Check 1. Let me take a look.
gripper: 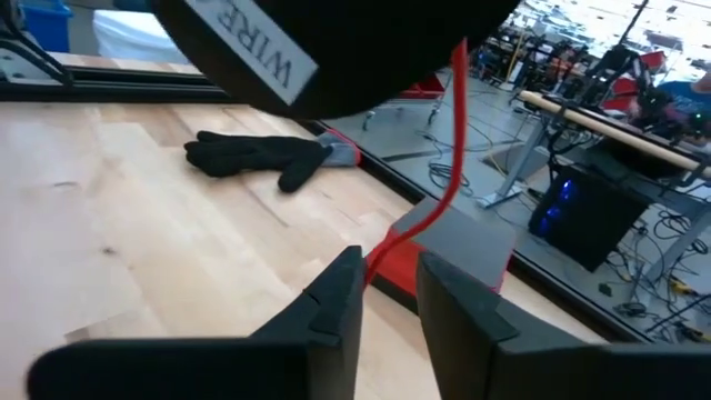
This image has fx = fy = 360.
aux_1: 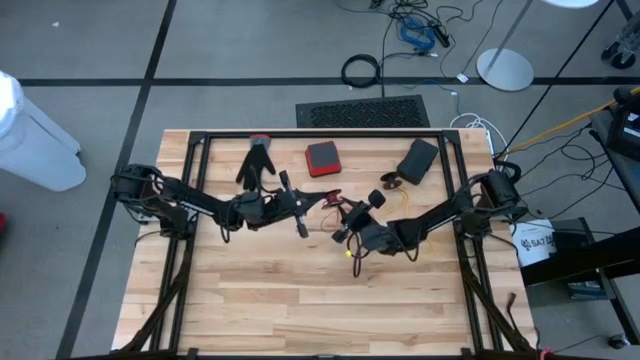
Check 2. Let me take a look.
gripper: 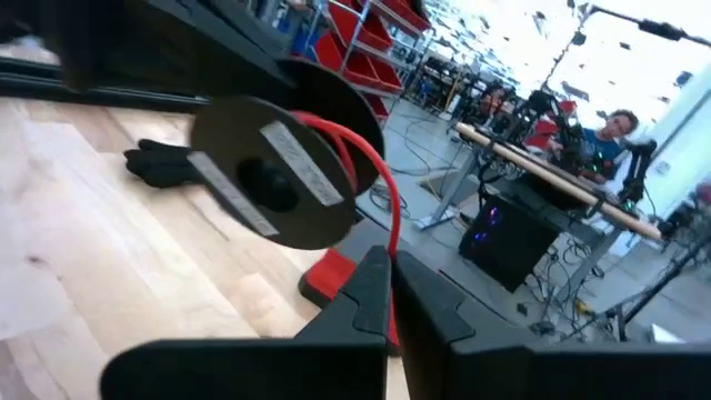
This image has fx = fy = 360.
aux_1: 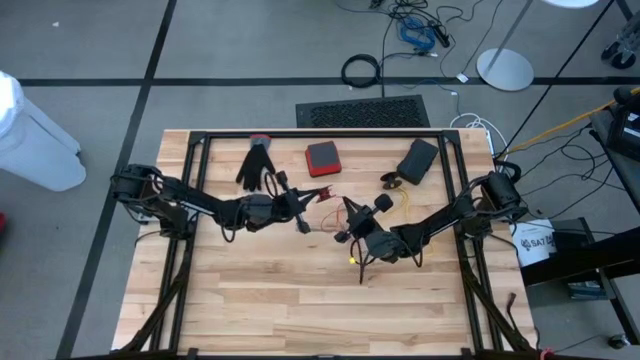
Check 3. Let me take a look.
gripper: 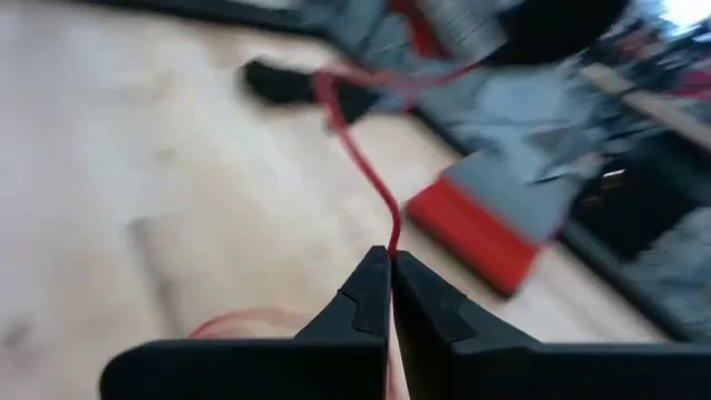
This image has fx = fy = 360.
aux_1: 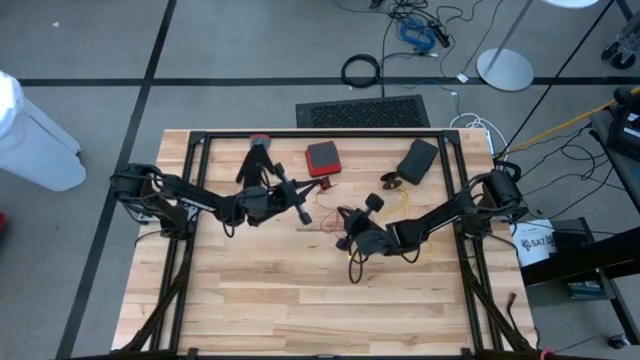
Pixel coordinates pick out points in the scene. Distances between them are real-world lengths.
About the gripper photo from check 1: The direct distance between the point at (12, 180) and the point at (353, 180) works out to 0.33 m.
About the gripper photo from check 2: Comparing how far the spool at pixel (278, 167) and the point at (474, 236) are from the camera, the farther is the point at (474, 236).
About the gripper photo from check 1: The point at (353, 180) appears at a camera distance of 0.47 m.
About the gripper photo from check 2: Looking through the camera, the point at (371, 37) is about 2.95 m away.
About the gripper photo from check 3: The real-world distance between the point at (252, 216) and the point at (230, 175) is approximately 0.04 m.
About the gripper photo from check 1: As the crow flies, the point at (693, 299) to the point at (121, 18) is 3.30 m.
